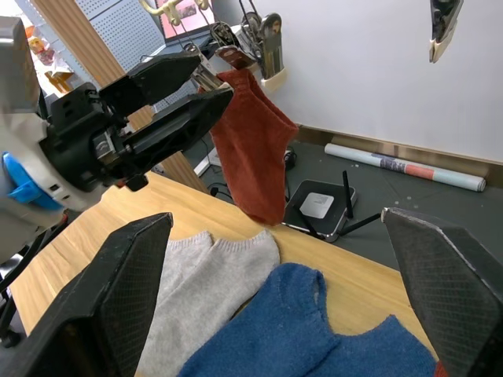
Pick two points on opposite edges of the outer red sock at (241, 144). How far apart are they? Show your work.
True size ≈ 7.0 cm
Endpoints: (214, 141), (284, 150)
Size in the image = √((284 − 214)² + (150 − 141)²) = 71 px
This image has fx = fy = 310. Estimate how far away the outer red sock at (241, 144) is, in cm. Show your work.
Depth = focal length × true size ÷ size in the image = 310 × 7.0 ÷ 71 = 30.6 cm
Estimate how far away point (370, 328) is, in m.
0.26
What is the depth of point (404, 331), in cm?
24.5
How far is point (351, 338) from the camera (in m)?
0.26
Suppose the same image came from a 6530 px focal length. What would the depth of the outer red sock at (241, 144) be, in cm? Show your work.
Depth = focal length × true size ÷ size in the image = 6530 × 7.0 ÷ 71 = 643.8 cm
